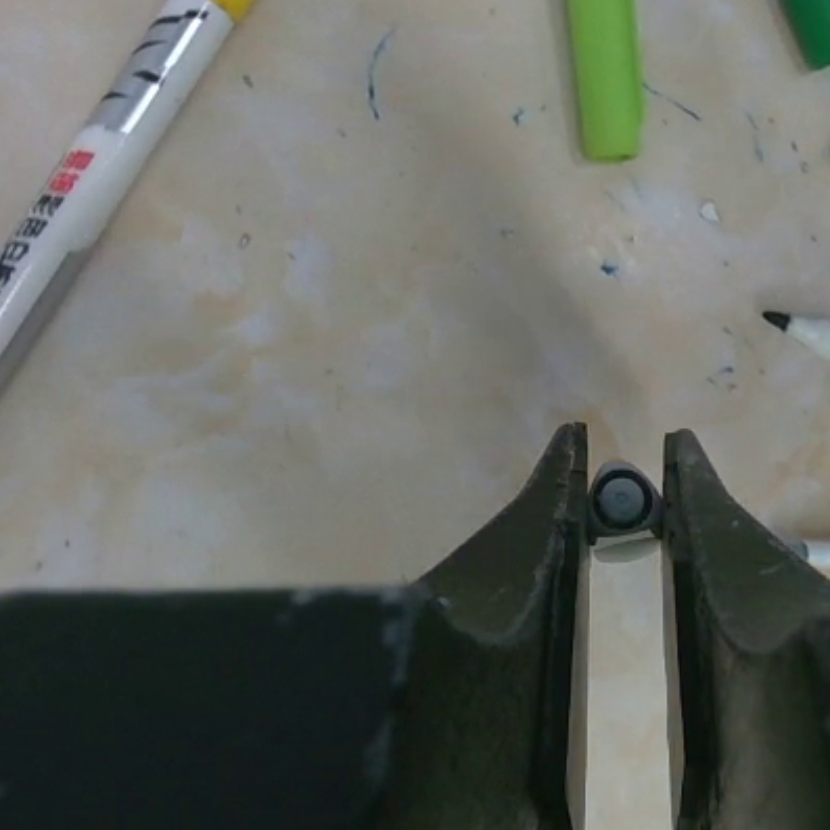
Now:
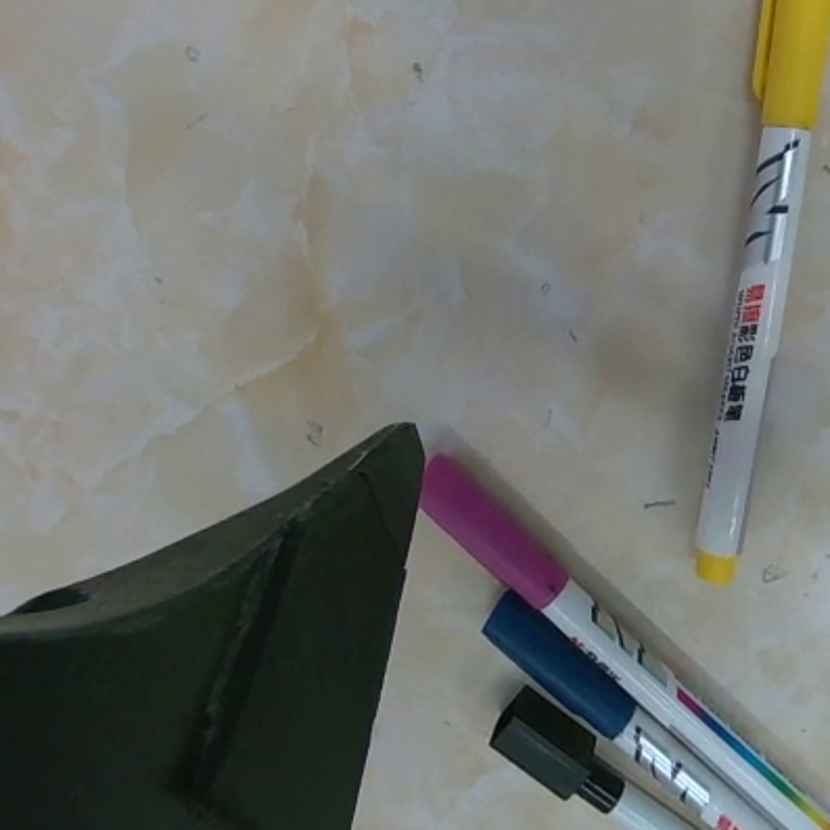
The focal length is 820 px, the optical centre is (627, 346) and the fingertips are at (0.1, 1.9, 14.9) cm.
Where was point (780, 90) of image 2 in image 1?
out of view
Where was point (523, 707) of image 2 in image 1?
out of view
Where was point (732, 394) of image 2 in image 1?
out of view
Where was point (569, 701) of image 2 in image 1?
out of view
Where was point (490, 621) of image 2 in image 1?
out of view
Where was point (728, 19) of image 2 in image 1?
out of view
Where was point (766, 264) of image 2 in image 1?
[108, 132]
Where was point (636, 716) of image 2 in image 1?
out of view
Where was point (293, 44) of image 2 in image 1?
out of view
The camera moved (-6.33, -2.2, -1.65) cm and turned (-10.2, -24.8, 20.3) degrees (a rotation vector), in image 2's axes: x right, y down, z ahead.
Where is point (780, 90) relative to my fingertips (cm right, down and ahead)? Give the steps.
In image 1: out of view, so can't triangulate
Depth ≈ 16.3 cm
Right of the camera = (x - centre x) · depth / focal length = (780 - 627) · 16.3 / 820 = 3.0 cm
Down from the camera = (y - centre y) · depth / focal length = (90 - 346) · 16.3 / 820 = -5.1 cm
From the fingertips = (right, down, depth) - fingertips = (3.0, -5.1, 16.3) - (0.1, 1.9, 14.9) = (2.9, -7.0, 1.4) cm
Between the fingers? no
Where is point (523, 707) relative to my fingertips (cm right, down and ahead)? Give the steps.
In image 1: out of view, so can't triangulate
Depth ≈ 19.4 cm
Right of the camera = (x - centre x) · depth / focal length = (523 - 627) · 19.4 / 820 = -2.5 cm
Down from the camera = (y - centre y) · depth / focal length = (707 - 346) · 19.4 / 820 = 8.5 cm
From the fingertips = (right, down, depth) - fingertips = (-2.5, 8.5, 19.4) - (0.1, 1.9, 14.9) = (-2.6, 6.6, 4.5) cm
Between the fingers? no
